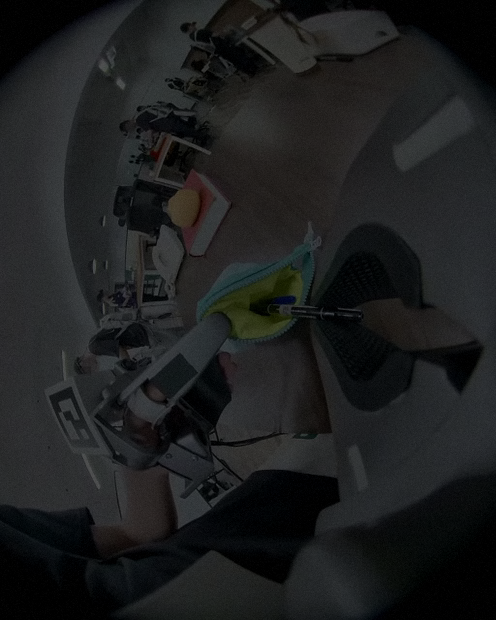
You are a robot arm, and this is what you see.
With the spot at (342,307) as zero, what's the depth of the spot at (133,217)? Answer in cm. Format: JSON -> {"answer_cm": 106.4}
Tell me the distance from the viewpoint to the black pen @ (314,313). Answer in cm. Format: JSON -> {"answer_cm": 10.8}
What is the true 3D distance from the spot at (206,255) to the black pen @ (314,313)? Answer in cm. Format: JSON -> {"answer_cm": 36.4}
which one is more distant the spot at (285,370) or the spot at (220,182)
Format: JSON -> {"answer": "spot at (220,182)"}
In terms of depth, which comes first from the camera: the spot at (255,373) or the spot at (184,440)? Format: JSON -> {"answer": "spot at (184,440)"}
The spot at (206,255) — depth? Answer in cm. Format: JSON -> {"answer_cm": 39.5}
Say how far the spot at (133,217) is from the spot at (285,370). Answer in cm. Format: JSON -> {"answer_cm": 187.5}
